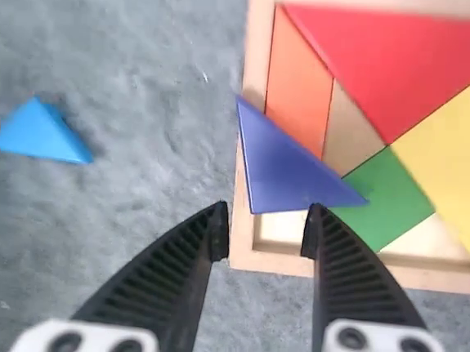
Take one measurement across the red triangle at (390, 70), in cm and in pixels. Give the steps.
Real size ≈ 4.8 cm
Endpoints: (383, 139), (396, 13)
Apparent size = √((396 - 383)² + (139 - 13)²) = 127 px
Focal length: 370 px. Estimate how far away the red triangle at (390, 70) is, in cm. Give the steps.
Distance from the camera = focal length × real size / apparent size = 370 × 4.8 / 127 = 14.0 cm
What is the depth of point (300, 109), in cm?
14.9
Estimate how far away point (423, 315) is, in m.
0.173
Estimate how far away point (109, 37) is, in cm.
15.6
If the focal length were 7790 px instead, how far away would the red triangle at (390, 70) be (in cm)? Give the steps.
Distance from the camera = focal length × real size / apparent size = 7790 × 4.8 / 127 = 294.4 cm
